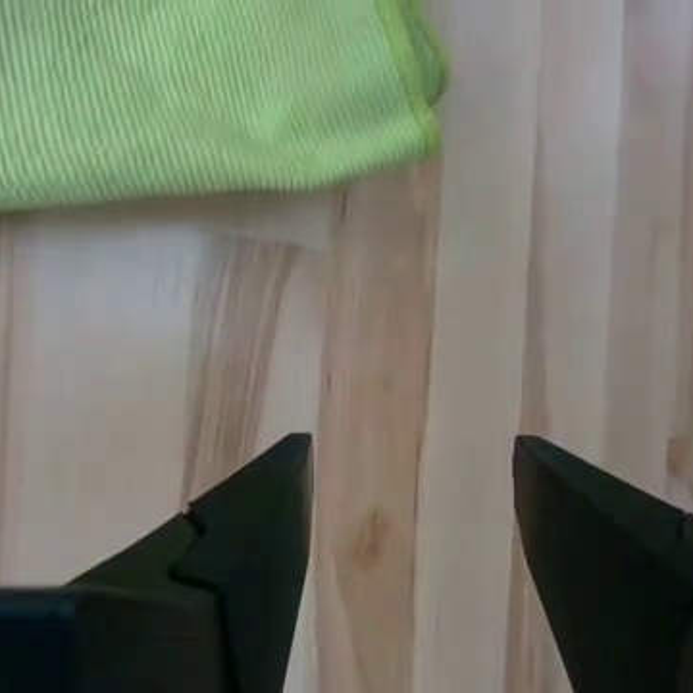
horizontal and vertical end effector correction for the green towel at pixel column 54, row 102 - Left by 3.6 in, up by 2.4 in.
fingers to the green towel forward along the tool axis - 3.1 in.
